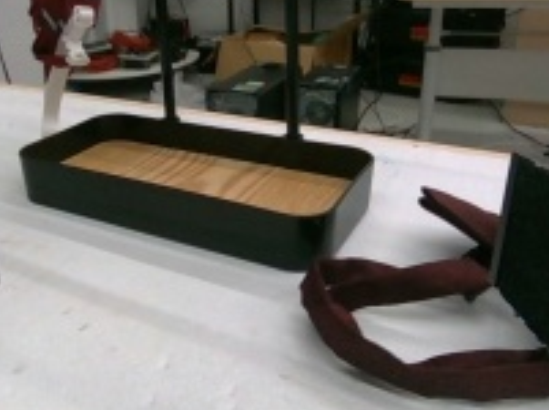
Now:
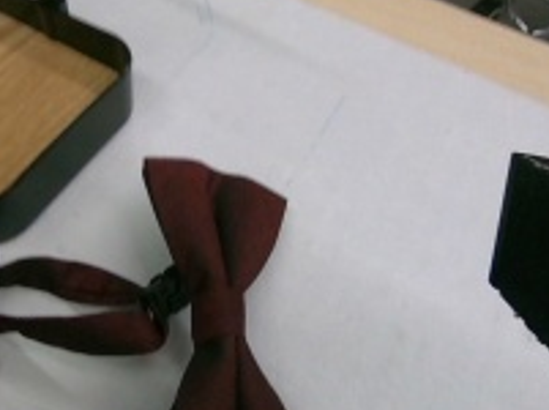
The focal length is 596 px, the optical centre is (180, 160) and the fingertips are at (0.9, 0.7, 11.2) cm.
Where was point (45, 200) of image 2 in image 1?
[343, 237]
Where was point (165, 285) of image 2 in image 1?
[476, 251]
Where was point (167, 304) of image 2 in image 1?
[483, 255]
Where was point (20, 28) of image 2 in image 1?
[261, 166]
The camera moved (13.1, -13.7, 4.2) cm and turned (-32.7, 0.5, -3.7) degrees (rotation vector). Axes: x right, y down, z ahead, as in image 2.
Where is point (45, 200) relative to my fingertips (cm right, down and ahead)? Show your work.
Match in image 1: (343, 237)
Lens distortion: small
With the camera's turn undone = (343, 237) rotated by (32.7, -0.5, 3.7) degrees = (358, -110)
Parallax in x = 358 - 45 = 313 px
Pixels from centre = 358 - 180 = 178 px
Depth = (focal length * move right - pixels from centre * move ahead) / parallax = (596 * 13.1 - 178 * 4.2) / 313 = (7807.6 - 747.6) / 313 = 7060 / 313 = 22.6 cm
Right of the camera = (x - centre x) * depth / focal length = (45 - 180) * 22.6 / 596 = -5.1 cm
Down from the camera = (y - centre y) * depth / focal length = (200 - 160) * 22.6 / 596 = 1.5 cm
Offset = (right, down, depth) - fingertips = (-5.1, 1.5, 22.6) - (0.9, 0.7, 11.2) = (-6.0, 0.8, 11.4) cm
Would closing now pinch that exact spot? no
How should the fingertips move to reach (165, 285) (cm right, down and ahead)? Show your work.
Match in image 1: (476, 251)
Lens distortion: small
With the camera's turn undone = (476, 251) rotated by (32.7, -0.5, 3.7) degrees = (495, -84)
Parallax in y = -84 - 285 = -369 px
Pixels from centre = -84 - 160 = -244 px
Depth = (focal length * move down - pixels from centre * move ahead) / parallax = (596 * (-13.7) - (-244) * 4.2) / (-369) = (-8165.2 - (-1024.8)) / (-369) = -7140.4 / (-369) = 19.4 cm
Right of the camera = (x - centre x) * depth / focal length = (165 - 180) * 19.4 / 596 = -0.5 cm
Down from the camera = (y - centre y) * depth / focal length = (285 - 160) * 19.4 / 596 = 4.1 cm
Offset = (right, down, depth) - fingertips = (-0.5, 4.1, 19.4) - (0.9, 0.7, 11.2) = (-1.4, 3.4, 8.2) cm
Would closing now pinch that exact spot? no
